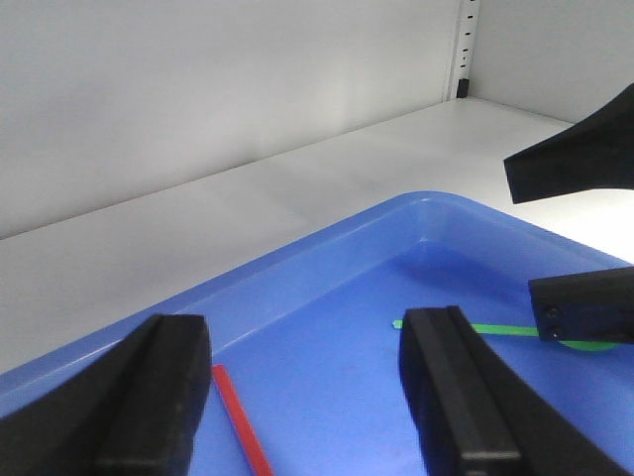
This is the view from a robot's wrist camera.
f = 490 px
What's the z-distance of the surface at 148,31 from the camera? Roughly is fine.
15 inches

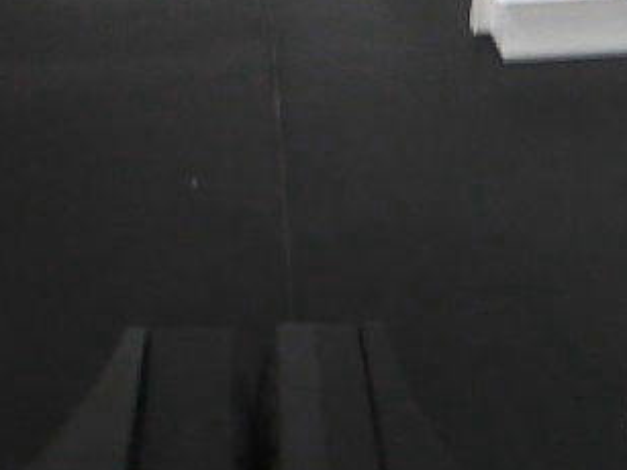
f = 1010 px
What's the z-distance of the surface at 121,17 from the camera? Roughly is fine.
30 inches

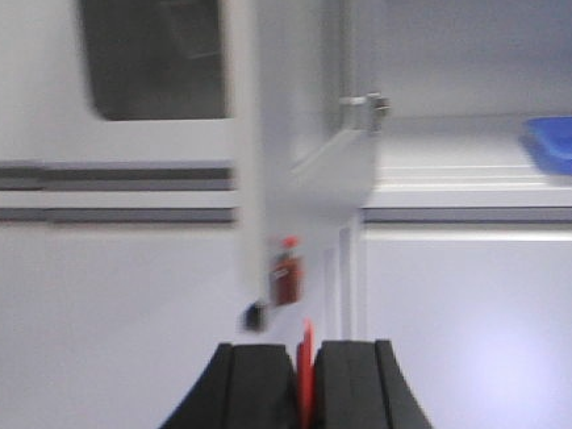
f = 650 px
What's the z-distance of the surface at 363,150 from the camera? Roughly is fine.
33 inches

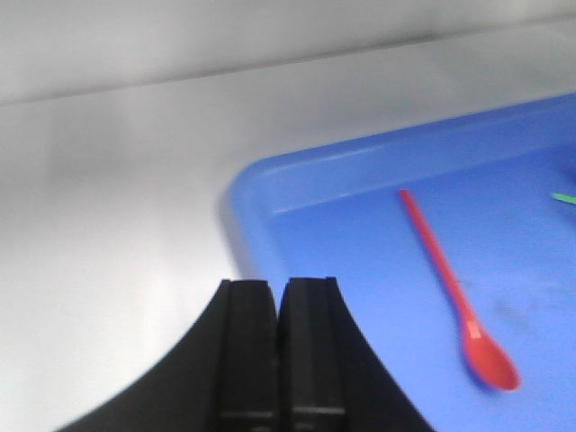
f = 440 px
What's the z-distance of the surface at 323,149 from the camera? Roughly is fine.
12 inches

